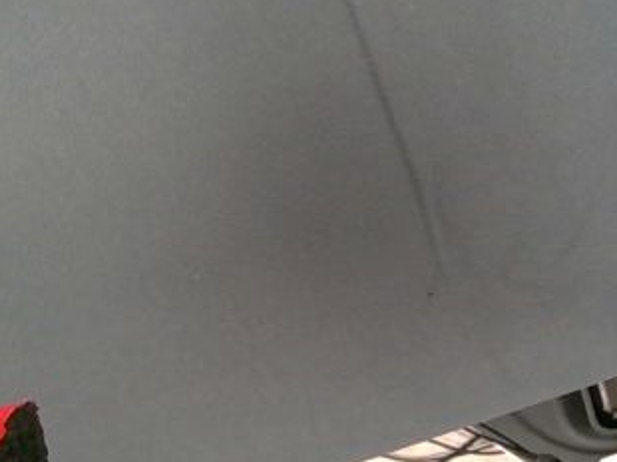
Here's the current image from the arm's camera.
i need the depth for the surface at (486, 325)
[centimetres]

Roughly 30.7 centimetres.

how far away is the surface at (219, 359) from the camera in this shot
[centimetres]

Roughly 30.9 centimetres.

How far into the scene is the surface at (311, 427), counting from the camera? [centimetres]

Roughly 32.3 centimetres.

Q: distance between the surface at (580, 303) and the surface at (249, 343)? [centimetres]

Roughly 13.3 centimetres.

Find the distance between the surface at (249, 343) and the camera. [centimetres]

Roughly 30.6 centimetres.

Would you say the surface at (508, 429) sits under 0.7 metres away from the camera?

No.

